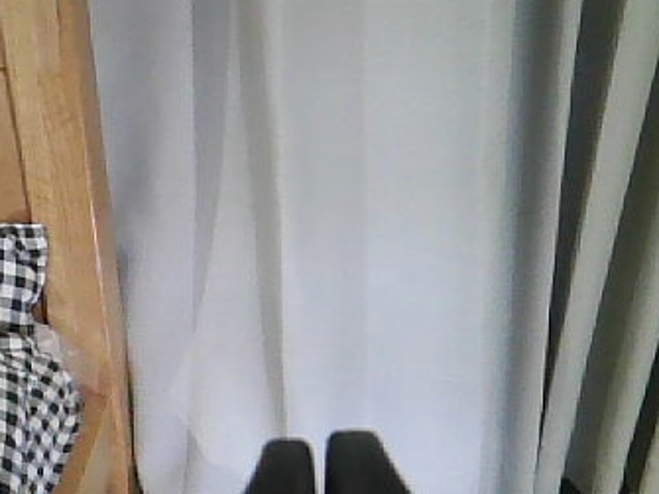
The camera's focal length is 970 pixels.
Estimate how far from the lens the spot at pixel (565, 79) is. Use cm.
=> Approximately 103 cm.
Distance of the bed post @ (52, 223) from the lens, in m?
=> Approximately 0.90 m.
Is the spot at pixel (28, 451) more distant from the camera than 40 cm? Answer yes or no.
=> Yes.
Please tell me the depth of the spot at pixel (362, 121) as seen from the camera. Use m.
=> Approximately 0.97 m.
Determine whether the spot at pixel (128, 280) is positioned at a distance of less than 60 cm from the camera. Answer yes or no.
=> No.
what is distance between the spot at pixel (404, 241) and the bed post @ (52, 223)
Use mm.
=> Approximately 354 mm.
